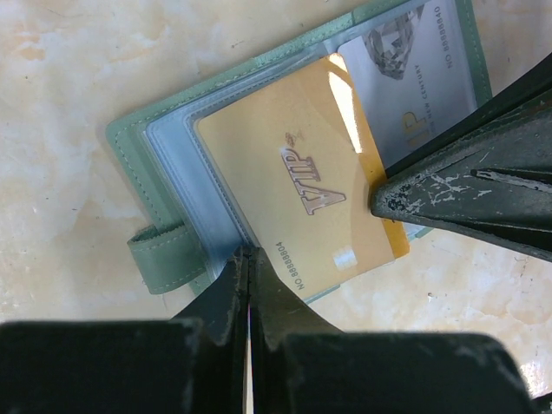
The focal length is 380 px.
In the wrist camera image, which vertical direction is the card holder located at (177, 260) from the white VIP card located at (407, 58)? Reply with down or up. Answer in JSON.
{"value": "down"}

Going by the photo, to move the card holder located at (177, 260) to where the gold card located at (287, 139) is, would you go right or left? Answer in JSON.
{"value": "right"}

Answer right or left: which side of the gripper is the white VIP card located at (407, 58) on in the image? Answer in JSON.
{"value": "right"}

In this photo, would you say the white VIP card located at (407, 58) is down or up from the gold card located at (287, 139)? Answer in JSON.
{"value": "up"}

